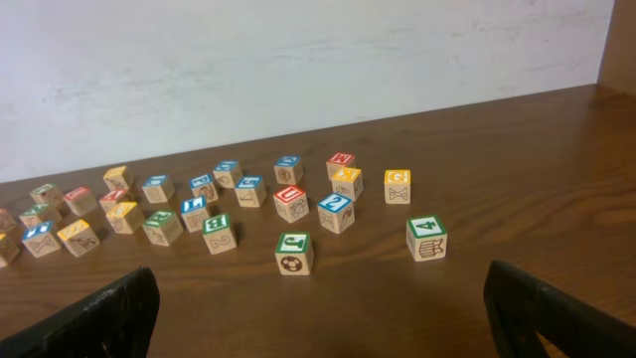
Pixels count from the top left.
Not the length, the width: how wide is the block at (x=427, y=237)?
The block at (x=427, y=237) measures 1.5 inches across.
